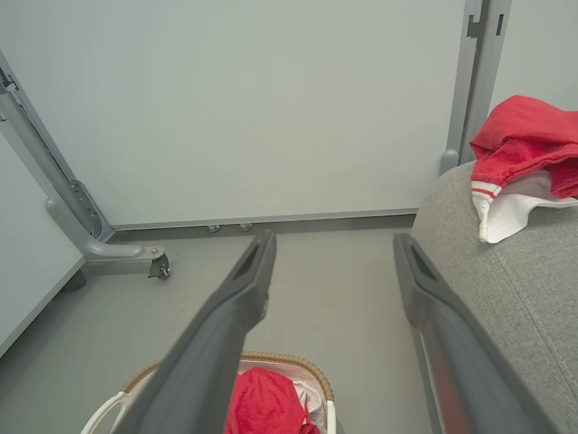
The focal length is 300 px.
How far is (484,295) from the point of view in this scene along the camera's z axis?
259mm

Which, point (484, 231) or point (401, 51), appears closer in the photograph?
point (484, 231)

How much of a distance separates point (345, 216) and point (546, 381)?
0.679 m

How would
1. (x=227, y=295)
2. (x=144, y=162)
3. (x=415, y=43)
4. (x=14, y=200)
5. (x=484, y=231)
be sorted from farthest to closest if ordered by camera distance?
(x=144, y=162) > (x=14, y=200) > (x=415, y=43) > (x=484, y=231) > (x=227, y=295)

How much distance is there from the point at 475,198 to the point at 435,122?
420 millimetres

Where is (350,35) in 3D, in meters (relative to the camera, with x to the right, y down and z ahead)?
(0.126, -0.367, 0.604)

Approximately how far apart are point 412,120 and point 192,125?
530 millimetres

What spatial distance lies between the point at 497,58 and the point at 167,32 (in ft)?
2.266

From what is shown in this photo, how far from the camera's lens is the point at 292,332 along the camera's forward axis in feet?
2.111

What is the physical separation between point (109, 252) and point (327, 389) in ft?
2.458

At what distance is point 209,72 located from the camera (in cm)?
69.1

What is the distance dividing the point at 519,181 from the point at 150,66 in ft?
2.470

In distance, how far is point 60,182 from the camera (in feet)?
2.874

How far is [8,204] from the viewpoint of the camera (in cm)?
69.9

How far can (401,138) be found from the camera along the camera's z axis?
27.39 inches

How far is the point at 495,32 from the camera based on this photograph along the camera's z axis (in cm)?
55.1

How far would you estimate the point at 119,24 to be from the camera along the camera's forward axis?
669mm

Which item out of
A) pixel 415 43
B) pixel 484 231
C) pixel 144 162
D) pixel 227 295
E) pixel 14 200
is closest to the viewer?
pixel 227 295

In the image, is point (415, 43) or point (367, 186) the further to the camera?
point (367, 186)

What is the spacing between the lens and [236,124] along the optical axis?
748 millimetres

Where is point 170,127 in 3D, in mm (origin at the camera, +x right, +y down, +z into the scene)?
(-291, -221, 780)

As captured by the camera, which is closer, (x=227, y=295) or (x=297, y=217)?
(x=227, y=295)

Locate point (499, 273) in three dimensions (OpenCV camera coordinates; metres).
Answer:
(0.204, 0.054, 0.257)
